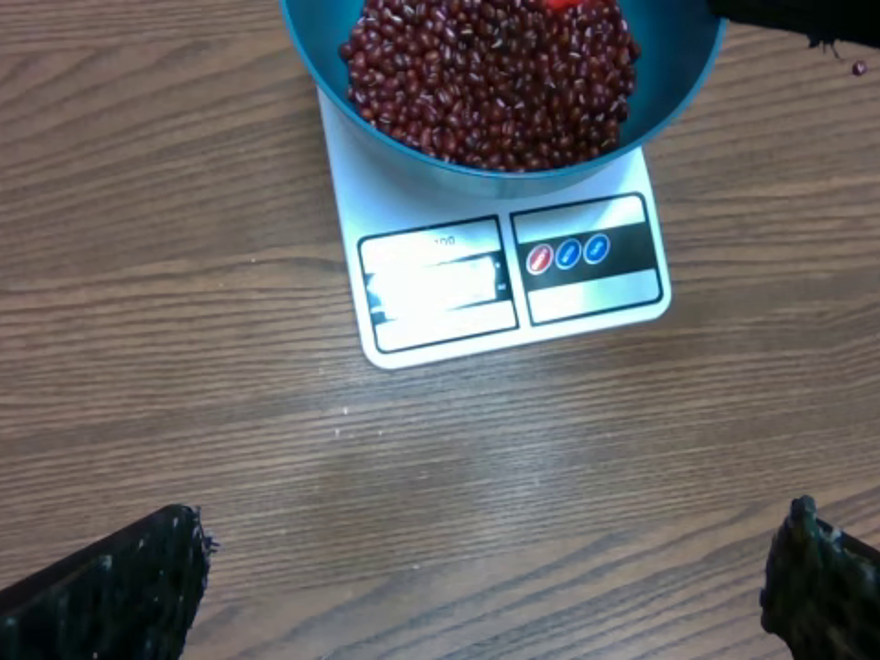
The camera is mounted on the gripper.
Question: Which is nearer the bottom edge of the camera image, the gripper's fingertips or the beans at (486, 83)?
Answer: The gripper's fingertips are closer to the bottom edge than the beans at (486, 83).

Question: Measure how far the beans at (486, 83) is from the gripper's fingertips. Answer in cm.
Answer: Distance is 21.8 cm.

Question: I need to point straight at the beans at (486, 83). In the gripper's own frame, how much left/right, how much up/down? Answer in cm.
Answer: In gripper coordinates, pointing the fingers straight at the beans at (486, 83) calls for a shift of 0.4 cm left and 5.5 cm up.

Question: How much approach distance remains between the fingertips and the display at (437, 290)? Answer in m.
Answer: Roughly 0.192 m ahead of the tips.

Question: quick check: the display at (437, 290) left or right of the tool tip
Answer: Left!

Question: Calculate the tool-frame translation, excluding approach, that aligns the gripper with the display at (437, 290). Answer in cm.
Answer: Move the gripper 2.8 cm left and 3.5 cm down.

